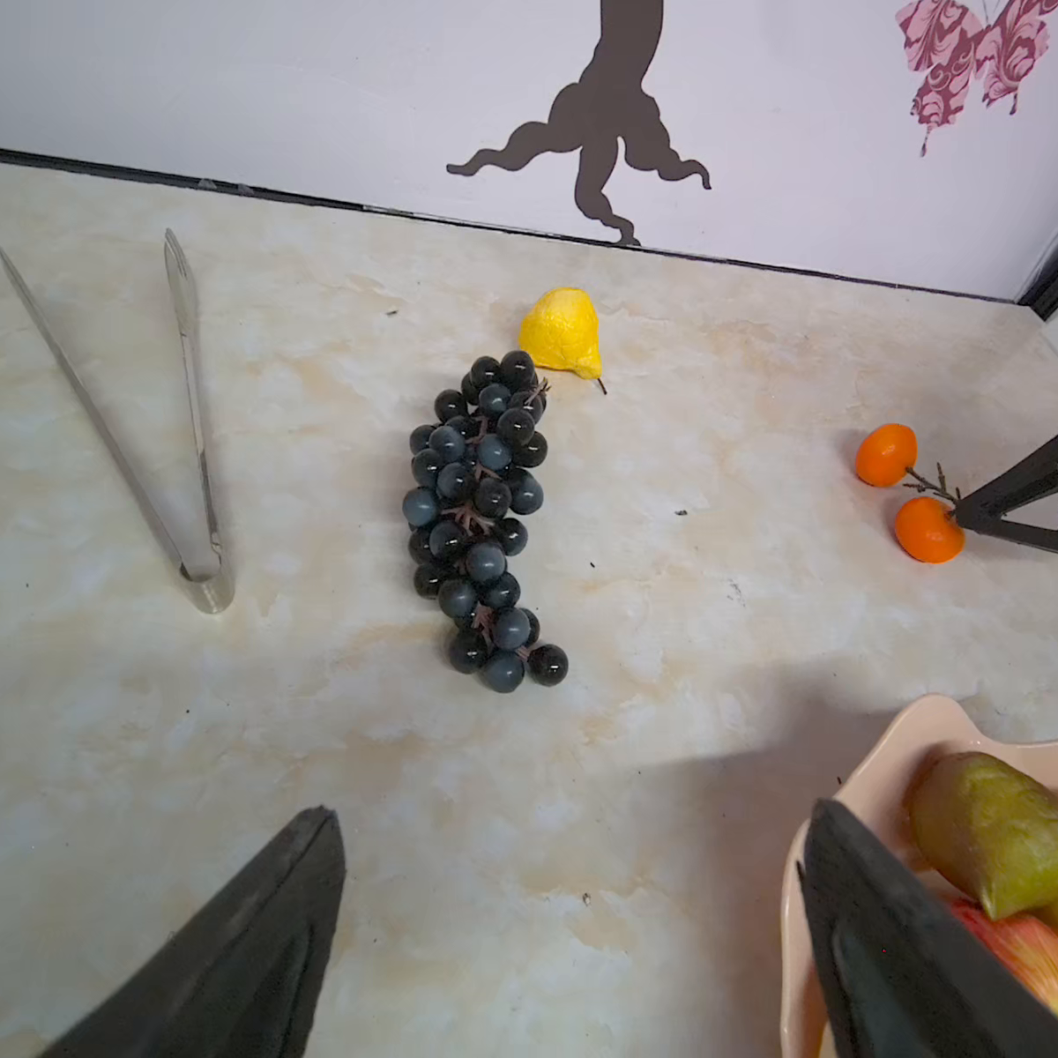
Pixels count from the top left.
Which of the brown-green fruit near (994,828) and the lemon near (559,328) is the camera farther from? the lemon
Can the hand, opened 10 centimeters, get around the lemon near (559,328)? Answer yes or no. Yes.
